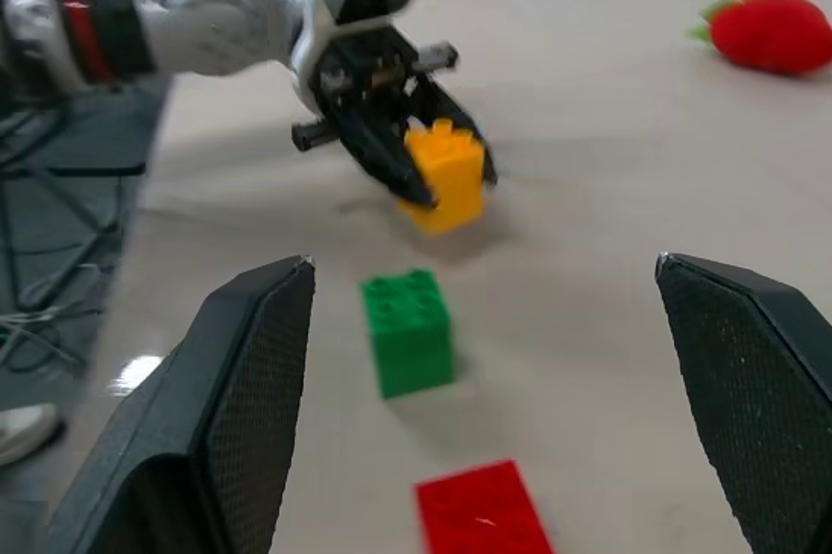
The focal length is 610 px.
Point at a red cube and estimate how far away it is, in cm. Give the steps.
Position in the image: (485, 541)
Edges: (426, 541), (537, 514)
Apparent size = √((537 - 426)² + (541 - 514)²) = 114 px
Physical size ≈ 3.0 cm
Depth = focal length × physical size / apparent size = 610 × 3.0 / 114 = 16.1 cm
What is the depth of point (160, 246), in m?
0.323
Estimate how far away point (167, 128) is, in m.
0.446
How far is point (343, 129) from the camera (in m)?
0.321
